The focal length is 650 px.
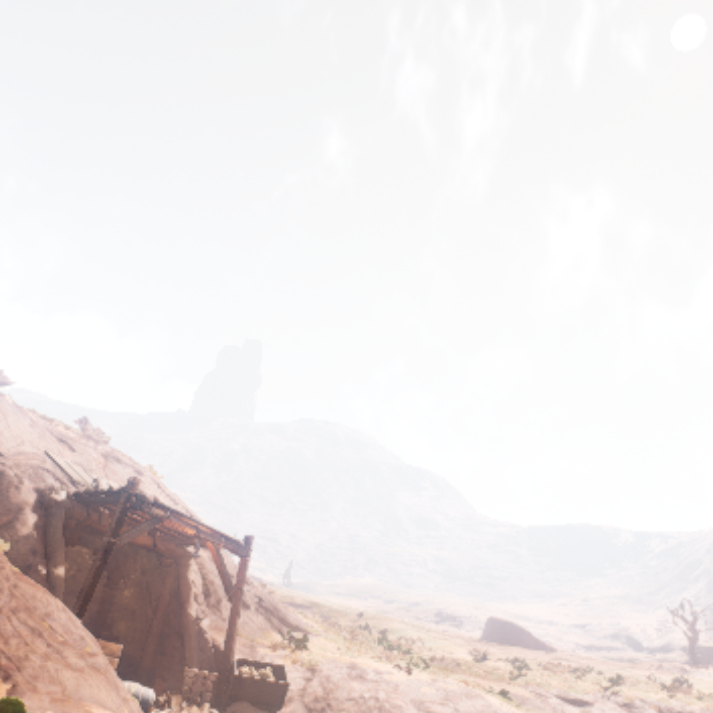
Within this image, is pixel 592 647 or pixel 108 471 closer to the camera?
pixel 108 471

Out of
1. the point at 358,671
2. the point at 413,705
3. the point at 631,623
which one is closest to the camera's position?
the point at 413,705

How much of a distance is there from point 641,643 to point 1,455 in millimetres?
69096

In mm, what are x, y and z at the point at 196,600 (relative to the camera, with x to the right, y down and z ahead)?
(-4807, 7549, 19312)

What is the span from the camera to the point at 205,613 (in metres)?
19.4

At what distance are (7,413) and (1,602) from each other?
11.3m

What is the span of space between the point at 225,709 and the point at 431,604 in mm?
64845

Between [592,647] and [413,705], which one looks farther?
[592,647]

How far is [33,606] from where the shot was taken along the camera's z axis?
923cm

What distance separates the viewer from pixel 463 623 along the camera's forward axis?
6612 cm

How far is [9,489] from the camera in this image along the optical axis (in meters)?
15.6

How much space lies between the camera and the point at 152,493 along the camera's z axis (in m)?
22.4

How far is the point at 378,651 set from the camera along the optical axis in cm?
2237

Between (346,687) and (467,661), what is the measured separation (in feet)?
63.7

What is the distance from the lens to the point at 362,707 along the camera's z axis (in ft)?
55.2

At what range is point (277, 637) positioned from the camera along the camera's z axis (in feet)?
69.3

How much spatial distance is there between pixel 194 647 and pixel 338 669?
4224 millimetres

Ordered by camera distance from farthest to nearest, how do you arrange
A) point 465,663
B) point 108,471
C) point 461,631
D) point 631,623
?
point 631,623, point 461,631, point 465,663, point 108,471

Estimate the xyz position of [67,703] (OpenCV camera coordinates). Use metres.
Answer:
(-3.45, 4.21, 7.58)

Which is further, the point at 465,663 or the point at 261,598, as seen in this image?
the point at 465,663

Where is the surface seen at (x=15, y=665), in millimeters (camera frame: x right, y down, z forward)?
(-4094, 3772, 7693)

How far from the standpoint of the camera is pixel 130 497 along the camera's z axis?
50.9 ft

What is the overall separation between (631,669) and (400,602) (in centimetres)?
3273
